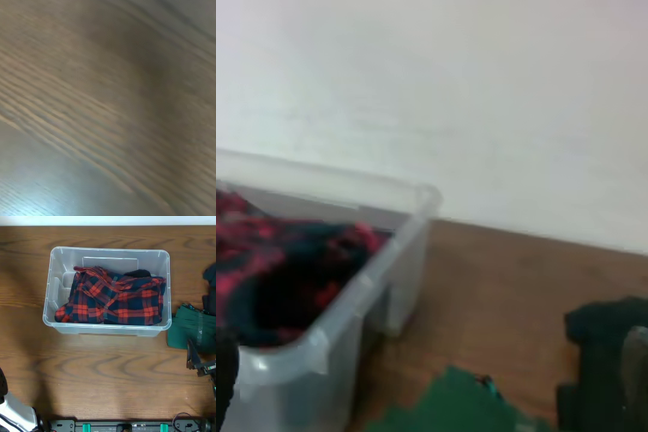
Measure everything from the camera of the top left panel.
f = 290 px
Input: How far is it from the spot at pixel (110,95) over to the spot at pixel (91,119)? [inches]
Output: Roughly 1.5in
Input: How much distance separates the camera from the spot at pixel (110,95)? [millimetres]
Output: Roughly 363mm
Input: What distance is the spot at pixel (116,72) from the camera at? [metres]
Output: Roughly 0.368m
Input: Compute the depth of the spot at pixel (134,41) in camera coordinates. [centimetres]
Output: Roughly 37.5cm
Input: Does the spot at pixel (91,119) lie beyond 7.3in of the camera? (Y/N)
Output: Y
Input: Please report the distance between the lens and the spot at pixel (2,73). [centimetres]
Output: Roughly 35.3cm
